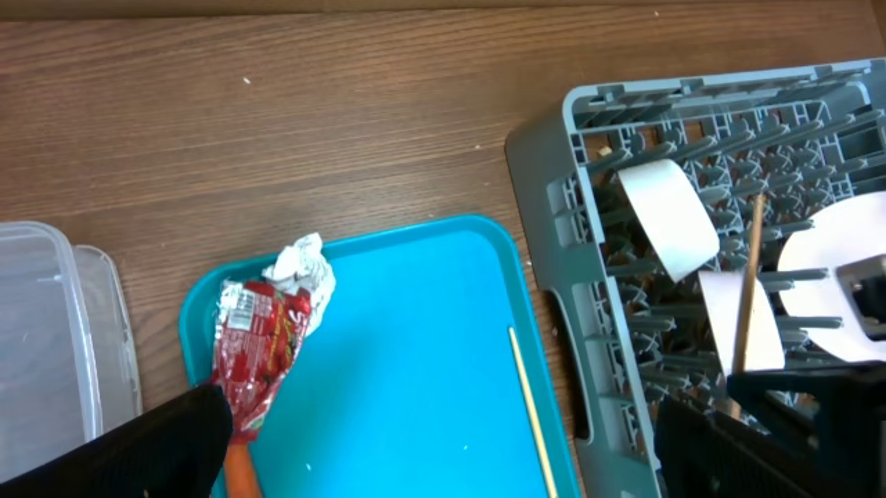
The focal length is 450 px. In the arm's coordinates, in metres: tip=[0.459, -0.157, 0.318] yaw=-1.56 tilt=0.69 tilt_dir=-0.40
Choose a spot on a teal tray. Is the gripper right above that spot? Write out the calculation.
Teal tray: at (398, 421)
Going straight down, the gripper lands at: (330, 343)
Offset right in the picture ≈ 0.062 m
Offset up in the picture ≈ -0.070 m
Picture right, in the arm's axes = (cos(yaw), sin(yaw)) = (cos(-1.56), sin(-1.56)) = (0.011, -1.000)
Picture up, in the arm's axes = (-sin(yaw), cos(yaw)) = (1.000, 0.011)
Move = offset right × picture right + offset up × picture up = 0.062 × (0.011, -1.000) + (-0.070) × (1.000, 0.011) = (-0.069, -0.063) m
Target = tip + move = (0.459, -0.157) + (-0.069, -0.063) = (0.390, -0.220) m
Distance to move = √((-0.069)² + (-0.063)²) = 0.093 m
Lined up (within 0.02 m)? 0.093 ≥ 0.02, so no
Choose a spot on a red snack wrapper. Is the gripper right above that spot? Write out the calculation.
Red snack wrapper: at (263, 316)
Going straight down, the gripper lands at: (330, 343)
Offset right in the picture ≈ -0.055 m
Offset up in the picture ≈ 0.023 m
Picture right, in the arm's axes = (cos(yaw), sin(yaw)) = (cos(-1.56), sin(-1.56)) = (0.011, -1.000)
Picture up, in the arm's axes = (-sin(yaw), cos(yaw)) = (1.000, 0.011)
Move = offset right × picture right + offset up × picture up = -0.055 × (0.011, -1.000) + 0.023 × (1.000, 0.011) = (0.022, 0.055) m
Target = tip + move = (0.459, -0.157) + (0.022, 0.055) = (0.481, -0.102) m
Distance to move = √(0.022² + 0.055²) = 0.059 m
Lined up (within 0.02 m)? 0.059 ≥ 0.02, so no
